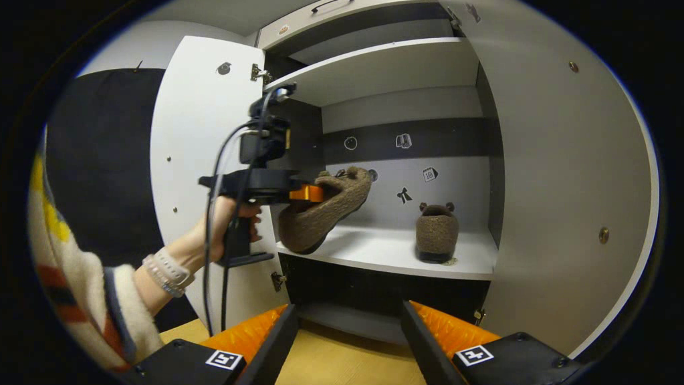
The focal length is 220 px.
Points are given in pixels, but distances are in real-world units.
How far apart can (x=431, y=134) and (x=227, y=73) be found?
1.783ft

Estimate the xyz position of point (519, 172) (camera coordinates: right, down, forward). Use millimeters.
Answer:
(204, -34, 182)

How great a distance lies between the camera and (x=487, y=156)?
0.458 meters

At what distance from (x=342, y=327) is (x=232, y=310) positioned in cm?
24.0

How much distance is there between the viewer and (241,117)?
0.404 meters

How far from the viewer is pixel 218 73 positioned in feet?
1.096

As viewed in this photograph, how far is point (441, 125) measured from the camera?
51.2 centimetres

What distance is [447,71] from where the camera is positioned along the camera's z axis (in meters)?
0.388

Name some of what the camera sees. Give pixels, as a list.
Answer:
- striped sleeve [83, 287]
- handle [331, 3]

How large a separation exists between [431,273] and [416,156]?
1.235 feet

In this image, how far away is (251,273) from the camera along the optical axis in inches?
15.55

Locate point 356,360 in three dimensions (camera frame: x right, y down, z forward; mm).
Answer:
(31, 446, 350)

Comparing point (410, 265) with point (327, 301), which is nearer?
point (410, 265)

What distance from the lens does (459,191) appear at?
0.512m

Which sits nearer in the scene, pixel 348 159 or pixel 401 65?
pixel 401 65

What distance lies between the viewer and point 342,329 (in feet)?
1.207

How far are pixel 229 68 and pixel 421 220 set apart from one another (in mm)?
556

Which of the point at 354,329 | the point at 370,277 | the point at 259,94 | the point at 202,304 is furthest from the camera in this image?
the point at 370,277
